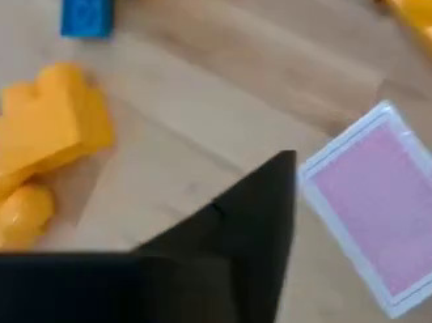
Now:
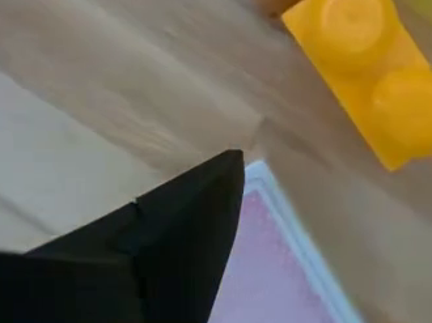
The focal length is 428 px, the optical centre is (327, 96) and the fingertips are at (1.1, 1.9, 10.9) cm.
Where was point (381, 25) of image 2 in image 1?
out of view
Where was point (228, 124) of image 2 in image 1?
[358, 86]
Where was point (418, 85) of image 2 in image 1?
out of view
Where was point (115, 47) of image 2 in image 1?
[281, 47]
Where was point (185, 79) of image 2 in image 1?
[326, 60]
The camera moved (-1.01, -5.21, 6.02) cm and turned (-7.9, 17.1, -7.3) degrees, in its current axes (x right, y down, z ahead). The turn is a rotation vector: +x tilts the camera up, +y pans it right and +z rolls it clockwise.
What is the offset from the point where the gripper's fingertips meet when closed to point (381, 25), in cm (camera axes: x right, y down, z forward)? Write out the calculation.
In image 1: out of view, so can't triangulate
Estimated depth ≈ 12.1 cm
Right of the camera = (x - centre x) * depth / focal length = (381 - 327) * 12.1 / 428 = 1.5 cm
Down from the camera = (y - centre y) * depth / focal length = (25 - 96) * 12.1 / 428 = -2.0 cm
From the fingertips = (right, down, depth) - fingertips = (1.5, -2.0, 12.1) - (1.1, 1.9, 10.9) = (0.4, -3.9, 1.2) cm
Is that point where the fingertips would close? no
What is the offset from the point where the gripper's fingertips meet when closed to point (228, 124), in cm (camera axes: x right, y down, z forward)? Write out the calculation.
In image 1: (358, 86)
Lens distortion: small
With the camera's turn undone = (358, 86) rotated by (7.9, -17.1, 7.3) degrees = (233, 21)
Shift in y = 21 - 124 = -103 px
Pixels from centre = 21 - 96 = -75 px
Depth = (focal length * move down - pixels from centre * move ahead) / shift = (428 * (-5.21) - (-75) * 6.02) / (-103) = (-2229.88 - (-451.5)) / (-103) = -1778.38 / (-103) = 17.3 cm
Right of the camera = (x - centre x) * depth / focal length = (228 - 327) * 17.3 / 428 = -4.0 cm
Down from the camera = (y - centre y) * depth / focal length = (124 - 96) * 17.3 / 428 = 1.1 cm
From the fingertips = (right, down, depth) - fingertips = (-4.0, 1.1, 17.3) - (1.1, 1.9, 10.9) = (-5.1, -0.8, 6.4) cm
Is that point where the fingertips would close? no
